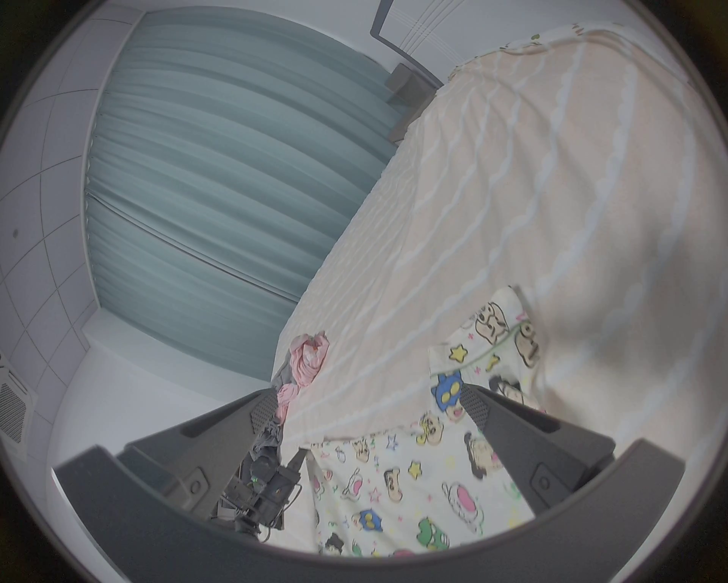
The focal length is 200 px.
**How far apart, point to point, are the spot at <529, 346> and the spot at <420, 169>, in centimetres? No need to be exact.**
About 43 centimetres apart.

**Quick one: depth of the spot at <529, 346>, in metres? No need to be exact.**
Close to 0.13 metres.

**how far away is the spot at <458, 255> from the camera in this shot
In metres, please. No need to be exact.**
Close to 0.28 metres.

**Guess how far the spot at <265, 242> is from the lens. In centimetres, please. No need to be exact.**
The camera is 131 centimetres from the spot at <265, 242>.

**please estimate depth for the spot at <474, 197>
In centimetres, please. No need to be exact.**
About 27 centimetres.

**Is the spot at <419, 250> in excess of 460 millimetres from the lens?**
no

